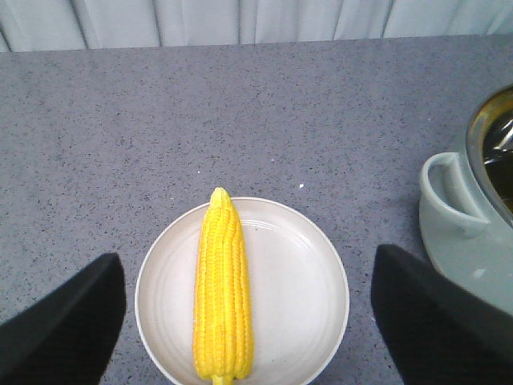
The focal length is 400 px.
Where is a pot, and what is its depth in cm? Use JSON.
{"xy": [466, 216], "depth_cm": 30.6}
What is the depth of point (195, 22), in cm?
63.4
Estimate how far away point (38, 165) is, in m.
0.50
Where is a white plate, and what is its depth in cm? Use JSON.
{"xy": [300, 292], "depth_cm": 38.7}
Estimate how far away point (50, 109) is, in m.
0.57
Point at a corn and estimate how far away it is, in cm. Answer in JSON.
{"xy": [223, 330], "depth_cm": 32.2}
